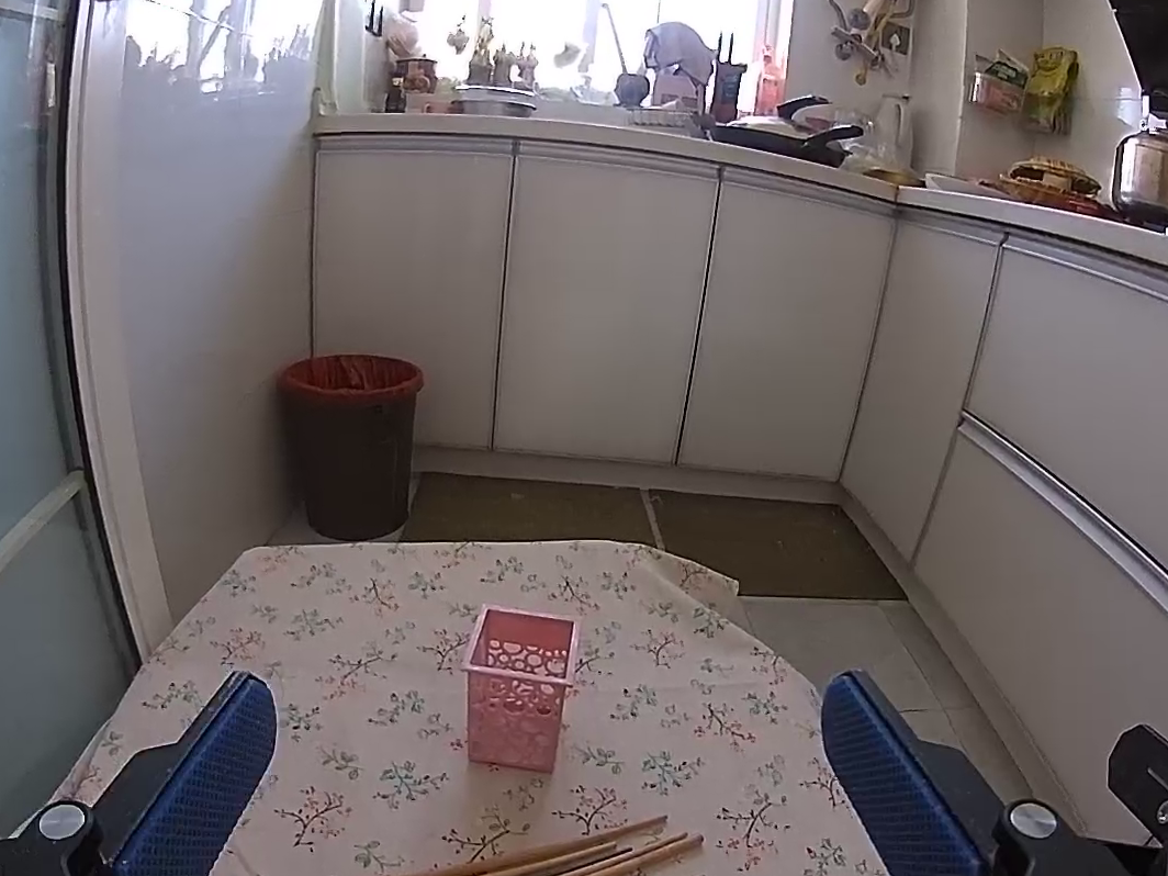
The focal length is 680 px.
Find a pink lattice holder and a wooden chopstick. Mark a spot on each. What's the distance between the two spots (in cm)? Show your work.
Pink lattice holder: pixel (512, 678), depth ≈ 44.0 cm
Wooden chopstick: pixel (580, 842), depth ≈ 42.2 cm
Offset in the image plane ≈ 12.5 cm
Depth offset = 44.0 - 42.2 = 1.8 cm
Distance = sqrt(offset in the image plane^2 + depth offset^2) = sqrt(12.5^2 + 1.8^2) = 12.6 cm
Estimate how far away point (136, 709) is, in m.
0.470
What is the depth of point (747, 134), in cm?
129.5
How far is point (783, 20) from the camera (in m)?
1.483
